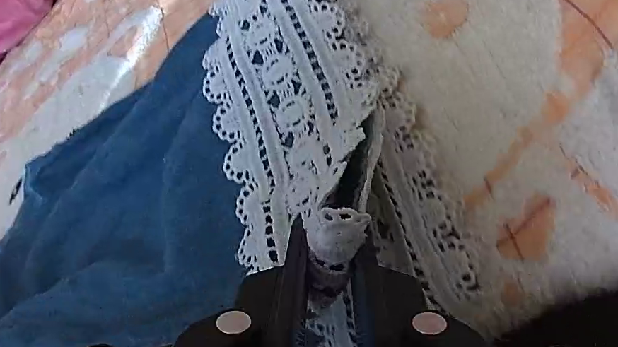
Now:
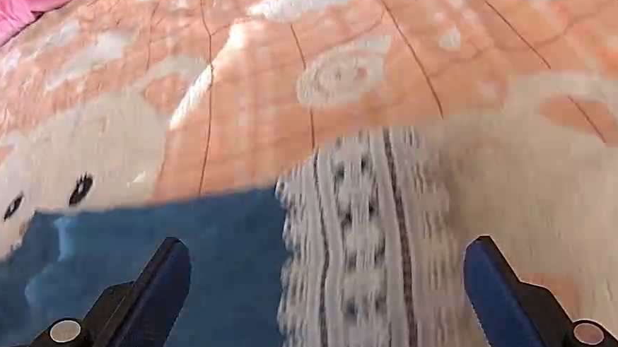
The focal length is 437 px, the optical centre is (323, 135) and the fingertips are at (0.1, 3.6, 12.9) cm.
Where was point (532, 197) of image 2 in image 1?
out of view
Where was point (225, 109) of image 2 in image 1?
[177, 26]
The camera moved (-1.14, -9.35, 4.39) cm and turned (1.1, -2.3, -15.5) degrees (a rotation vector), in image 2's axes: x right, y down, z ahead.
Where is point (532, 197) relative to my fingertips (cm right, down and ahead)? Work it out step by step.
Match in image 1: out of view, so can't triangulate
Depth ≈ 17.0 cm
Right of the camera ≈ 8.9 cm
Down from the camera ≈ 2.6 cm
From the fingertips = (right, down, depth) - fingertips = (8.9, 2.6, 17.0) - (0.1, 3.6, 12.9) = (8.8, -1.0, 4.1) cm
Between the fingers? no
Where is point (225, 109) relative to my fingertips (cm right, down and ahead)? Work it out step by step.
Match in image 1: (177, 26)
Lens distortion: too large to triangulate
Depth ≈ 30.4 cm
Right of the camera ≈ -7.0 cm
Down from the camera ≈ -1.8 cm
From the fingertips = (right, down, depth) - fingertips = (-7.0, -1.8, 30.4) - (0.1, 3.6, 12.9) = (-7.1, -5.4, 17.5) cm
Between the fingers? no
